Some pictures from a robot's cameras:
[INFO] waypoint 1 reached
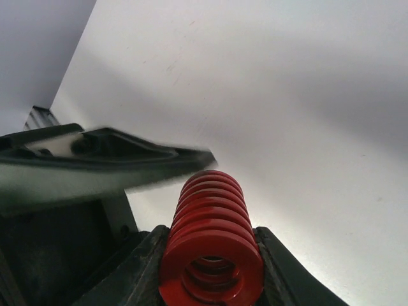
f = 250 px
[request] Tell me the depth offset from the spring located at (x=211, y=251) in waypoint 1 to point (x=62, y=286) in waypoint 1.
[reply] The difference in camera distance, point (x=62, y=286) in waypoint 1 minus the spring located at (x=211, y=251) in waypoint 1, is 1.7 inches.
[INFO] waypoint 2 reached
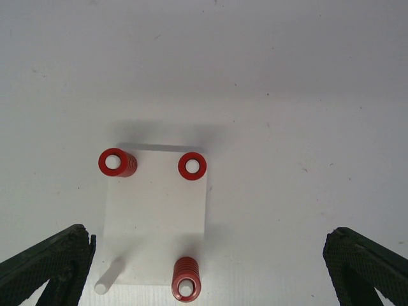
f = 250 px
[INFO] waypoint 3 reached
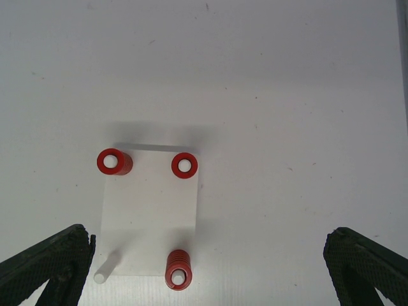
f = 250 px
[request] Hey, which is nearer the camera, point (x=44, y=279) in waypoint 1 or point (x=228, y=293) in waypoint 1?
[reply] Point (x=44, y=279) in waypoint 1 and point (x=228, y=293) in waypoint 1 differ in depth, and the closer of them is point (x=228, y=293) in waypoint 1.
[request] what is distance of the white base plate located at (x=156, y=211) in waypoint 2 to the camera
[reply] Looking through the camera, the white base plate located at (x=156, y=211) in waypoint 2 is about 11.9 inches away.
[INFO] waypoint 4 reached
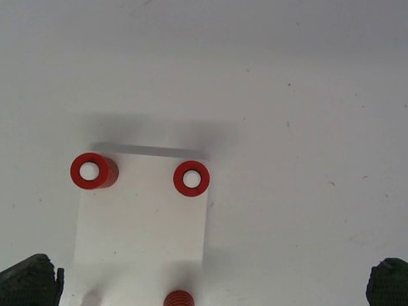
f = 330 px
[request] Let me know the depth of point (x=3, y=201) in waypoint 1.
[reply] In camera coordinates, point (x=3, y=201) in waypoint 1 has a depth of 3.5 inches.
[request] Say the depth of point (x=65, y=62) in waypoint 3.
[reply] The camera is separated from point (x=65, y=62) in waypoint 3 by 13.5 inches.
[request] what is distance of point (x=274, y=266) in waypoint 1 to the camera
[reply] The distance between the lens and point (x=274, y=266) in waypoint 1 is 2.5 inches.
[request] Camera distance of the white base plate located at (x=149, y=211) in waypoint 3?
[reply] The white base plate located at (x=149, y=211) in waypoint 3 appears at a camera distance of 12.7 inches.
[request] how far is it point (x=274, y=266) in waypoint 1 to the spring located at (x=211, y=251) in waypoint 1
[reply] Going straight from point (x=274, y=266) in waypoint 1 to the spring located at (x=211, y=251) in waypoint 1 covers 0.7 inches.
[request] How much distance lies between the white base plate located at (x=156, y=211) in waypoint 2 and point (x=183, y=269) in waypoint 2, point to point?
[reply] distance from the white base plate located at (x=156, y=211) in waypoint 2 to point (x=183, y=269) in waypoint 2 is roughly 3.0 inches
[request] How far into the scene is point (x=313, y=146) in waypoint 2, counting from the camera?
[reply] Along the camera's viewing axis, point (x=313, y=146) in waypoint 2 is 13.5 inches out.
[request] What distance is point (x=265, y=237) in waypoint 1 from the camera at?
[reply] In camera coordinates, point (x=265, y=237) in waypoint 1 has a depth of 3.1 inches.
